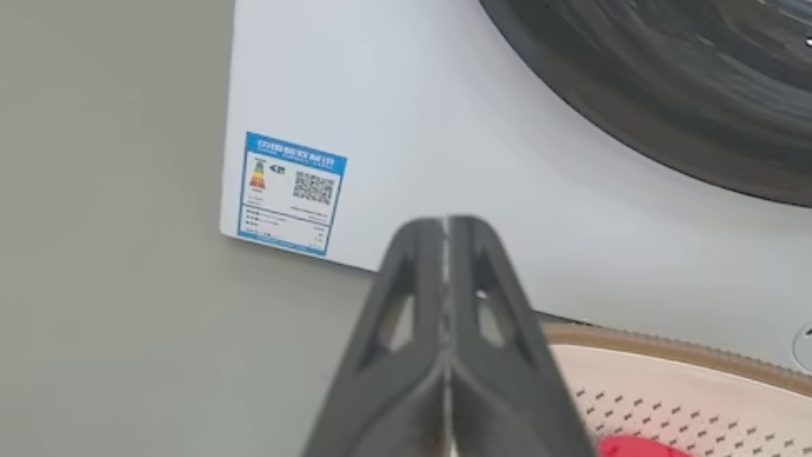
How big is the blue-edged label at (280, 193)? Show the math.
Real size ≈ 7.3 cm
Endpoints: (241, 184), (335, 206)
Size in the image = √((335 - 241)² + (206 - 184)²) = 97 px
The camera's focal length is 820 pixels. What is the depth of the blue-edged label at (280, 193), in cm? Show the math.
Distance = focal length · real size / size in the image = 820 · 7.3 / 97 = 61.7 cm
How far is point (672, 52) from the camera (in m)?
0.439
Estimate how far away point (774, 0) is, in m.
0.434
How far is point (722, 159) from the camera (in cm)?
47.0
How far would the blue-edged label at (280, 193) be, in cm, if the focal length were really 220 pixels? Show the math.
Distance = focal length · real size / size in the image = 220 · 7.3 / 97 = 16.6 cm
